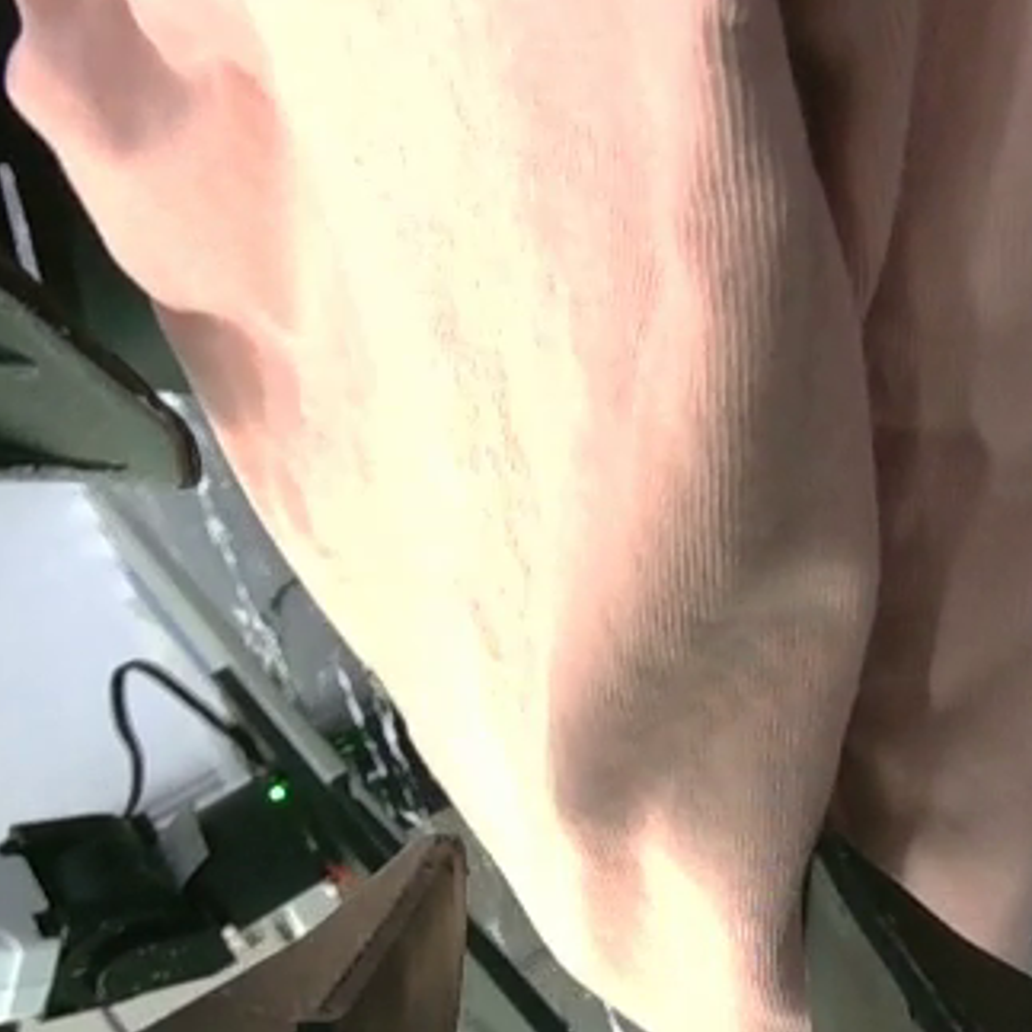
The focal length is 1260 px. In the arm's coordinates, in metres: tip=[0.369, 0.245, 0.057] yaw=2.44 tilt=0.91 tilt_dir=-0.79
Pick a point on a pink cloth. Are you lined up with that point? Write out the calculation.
Pink cloth: at (637, 285)
Spot straight below the gripper: (659, 845)
Gap right in the picture ≈ -0.003 m
Gap up in the picture ≈ 0.071 m
Picture right, in the arm's axes = (cos(yaw), sin(yaw)) = (cos(2.44), sin(2.44)) = (-0.764, 0.645)
Picture up, in the arm's axes = (-sin(yaw), cos(yaw)) = (-0.645, -0.764)
Move = gap right · picture right + gap up · picture up = -0.003 · (-0.764, 0.645) + 0.071 · (-0.645, -0.764) = (-0.044, -0.056) m
Goal = tip + move = (0.369, 0.245) + (-0.044, -0.056) = (0.325, 0.189) m
Length of the move = √((-0.044)² + (-0.056)²) = 0.071 m
Lined up (within 0.02 m)? 0.071 ≥ 0.02, so no
